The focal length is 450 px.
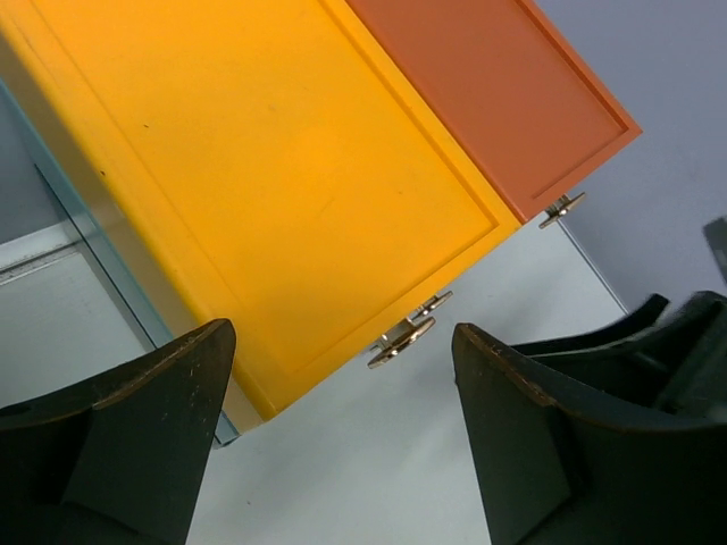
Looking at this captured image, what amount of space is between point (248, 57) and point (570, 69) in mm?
237

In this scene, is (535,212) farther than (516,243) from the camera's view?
No

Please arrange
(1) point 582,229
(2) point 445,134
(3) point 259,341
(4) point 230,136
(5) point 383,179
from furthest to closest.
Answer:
(1) point 582,229 > (2) point 445,134 > (5) point 383,179 > (4) point 230,136 > (3) point 259,341

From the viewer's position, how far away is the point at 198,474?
4.70 inches

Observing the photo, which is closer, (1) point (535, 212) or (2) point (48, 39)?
(2) point (48, 39)

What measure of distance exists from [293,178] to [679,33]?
51.7 cm

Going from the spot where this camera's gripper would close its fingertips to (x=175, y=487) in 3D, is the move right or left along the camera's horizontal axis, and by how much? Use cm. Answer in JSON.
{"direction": "left", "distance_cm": 3.8}

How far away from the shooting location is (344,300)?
0.593 feet

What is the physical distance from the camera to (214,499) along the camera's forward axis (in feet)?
1.100

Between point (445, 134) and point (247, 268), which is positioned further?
point (445, 134)

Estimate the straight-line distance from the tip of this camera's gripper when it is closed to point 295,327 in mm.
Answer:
27

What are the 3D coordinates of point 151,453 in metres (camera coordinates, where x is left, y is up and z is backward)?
(0.044, -0.037, -0.093)

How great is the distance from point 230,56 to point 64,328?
255 millimetres

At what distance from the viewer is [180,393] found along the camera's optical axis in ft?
0.351

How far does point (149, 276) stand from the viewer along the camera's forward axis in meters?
0.182

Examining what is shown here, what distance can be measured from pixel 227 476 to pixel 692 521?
35.0 centimetres

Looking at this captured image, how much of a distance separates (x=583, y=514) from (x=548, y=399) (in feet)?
0.066

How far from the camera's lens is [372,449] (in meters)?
0.397

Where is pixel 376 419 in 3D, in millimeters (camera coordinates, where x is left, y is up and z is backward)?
(-17, -128, -408)

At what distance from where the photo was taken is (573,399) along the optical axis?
0.268 ft

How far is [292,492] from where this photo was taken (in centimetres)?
35.9

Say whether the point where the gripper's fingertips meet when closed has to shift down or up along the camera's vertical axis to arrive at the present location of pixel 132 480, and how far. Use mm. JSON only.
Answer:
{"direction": "down", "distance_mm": 22}

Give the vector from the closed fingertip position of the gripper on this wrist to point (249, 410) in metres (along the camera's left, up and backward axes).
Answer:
(0.035, -0.032, -0.015)

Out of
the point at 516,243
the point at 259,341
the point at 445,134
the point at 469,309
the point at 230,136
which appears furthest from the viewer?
the point at 516,243

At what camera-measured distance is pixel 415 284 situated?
19.6 centimetres

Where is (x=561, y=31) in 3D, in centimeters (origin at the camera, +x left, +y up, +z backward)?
(-25.7, 31.4, -55.4)
